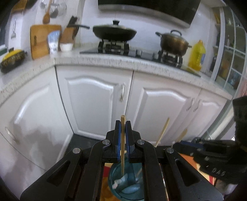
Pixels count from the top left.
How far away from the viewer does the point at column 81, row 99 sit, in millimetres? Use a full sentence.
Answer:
The distance between the lens and the point at column 81, row 99 is 560 millimetres.
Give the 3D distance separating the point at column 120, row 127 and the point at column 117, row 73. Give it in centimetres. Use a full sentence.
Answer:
Taking depth into account, the point at column 120, row 127 and the point at column 117, row 73 are 37.2 centimetres apart.
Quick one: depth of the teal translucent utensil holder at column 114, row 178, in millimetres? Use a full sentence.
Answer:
Looking through the camera, the teal translucent utensil holder at column 114, row 178 is about 150 millimetres away.
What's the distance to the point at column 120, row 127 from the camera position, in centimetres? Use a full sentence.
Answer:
The depth of the point at column 120, row 127 is 10.8 centimetres.
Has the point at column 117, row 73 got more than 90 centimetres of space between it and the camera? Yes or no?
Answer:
no
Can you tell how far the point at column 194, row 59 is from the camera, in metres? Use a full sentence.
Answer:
Along the camera's viewing axis, the point at column 194, row 59 is 0.720 metres out.
